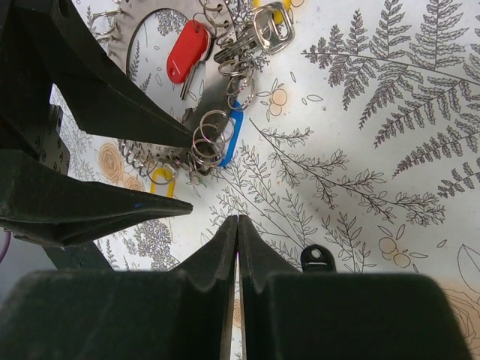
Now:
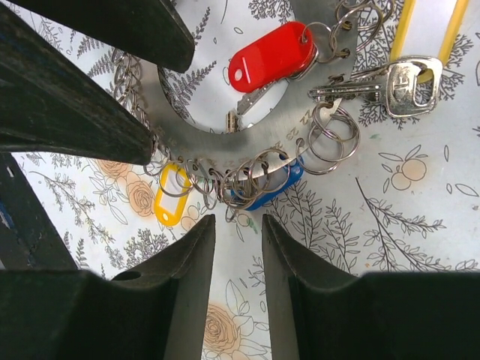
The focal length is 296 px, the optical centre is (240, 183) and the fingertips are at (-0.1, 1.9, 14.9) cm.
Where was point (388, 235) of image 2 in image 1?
[282, 153]
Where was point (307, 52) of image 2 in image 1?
[203, 37]
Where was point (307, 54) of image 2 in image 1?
[204, 38]
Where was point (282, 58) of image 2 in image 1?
[191, 49]
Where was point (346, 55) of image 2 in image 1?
[228, 25]
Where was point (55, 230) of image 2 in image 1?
[92, 241]
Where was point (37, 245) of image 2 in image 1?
[83, 258]
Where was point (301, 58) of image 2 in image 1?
[201, 43]
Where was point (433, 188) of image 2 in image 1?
[295, 105]
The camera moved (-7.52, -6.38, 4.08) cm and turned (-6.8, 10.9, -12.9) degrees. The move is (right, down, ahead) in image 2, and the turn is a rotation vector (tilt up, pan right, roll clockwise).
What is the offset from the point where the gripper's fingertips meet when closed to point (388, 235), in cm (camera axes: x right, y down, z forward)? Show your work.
Same point in image 1: (282, 153)
Lens distortion: small
Without the rotation = (282, 153) rotated by (6.8, -10.9, 12.9) degrees = (236, 122)
Disparity in x = 236 - 388 = -152 px
Pixels from centre = 236 - 240 = -4 px
Depth = (focal length · move right - pixels from centre · move ahead) / disparity = (296 · (-7.52) - (-4) · 4.08) / (-152) = (-2225.92 - (-16.32)) / (-152) = -2209.6 / (-152) = 14.5 cm
Right of the camera = (x - centre x) · depth / focal length = (388 - 240) · 14.5 / 296 = 7.2 cm
Down from the camera = (y - centre y) · depth / focal length = (235 - 183) · 14.5 / 296 = 2.5 cm
Offset = (right, down, depth) - fingertips = (7.2, 2.5, 14.5) - (-0.1, 1.9, 14.9) = (7.3, 0.6, -0.4) cm
Would closing now pinch that exact spot? no
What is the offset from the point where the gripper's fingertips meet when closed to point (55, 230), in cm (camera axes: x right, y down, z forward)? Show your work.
Same point in image 1: (92, 241)
Lens distortion: small
Without the rotation = (92, 241) rotated by (6.8, -10.9, 12.9) degrees = (9, 165)
Disparity in y = 165 - 230 = -65 px
Pixels from centre = 165 - 183 = -18 px
Depth = (focal length · move down - pixels from centre · move ahead) / disparity = (296 · (-6.38) - (-18) · 4.08) / (-65) = (-1888.48 - (-73.44)) / (-65) = -1815.04 / (-65) = 27.9 cm
Right of the camera ≈ -17.7 cm
Down from the camera ≈ 4.5 cm
Offset = (right, down, depth) - fingertips = (-17.7, 4.5, 27.9) - (-0.1, 1.9, 14.9) = (-17.6, 2.6, 13.0) cm
Would closing now pinch that exact spot? no
